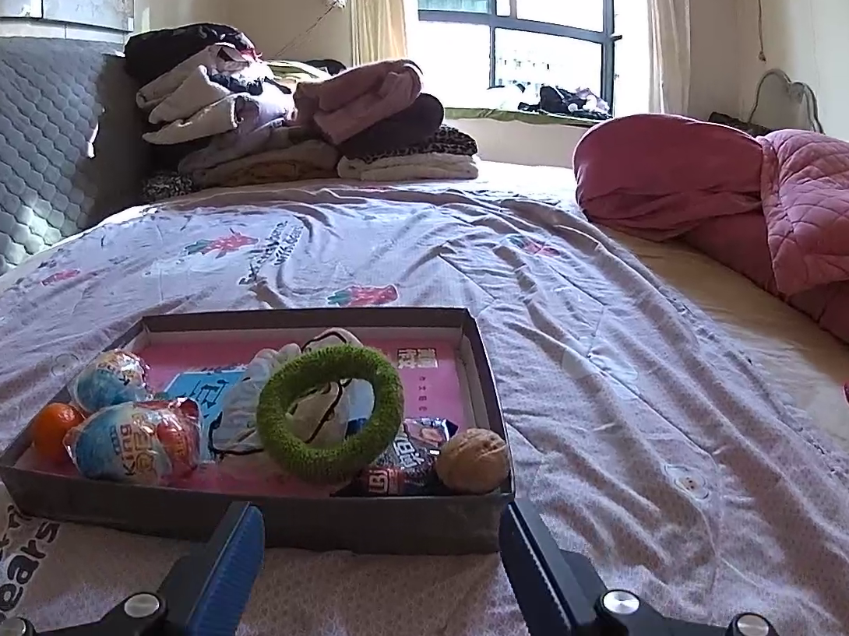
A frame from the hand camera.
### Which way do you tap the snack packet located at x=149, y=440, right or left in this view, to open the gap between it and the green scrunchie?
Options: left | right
left

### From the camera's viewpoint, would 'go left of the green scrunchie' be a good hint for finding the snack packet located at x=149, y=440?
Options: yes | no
yes

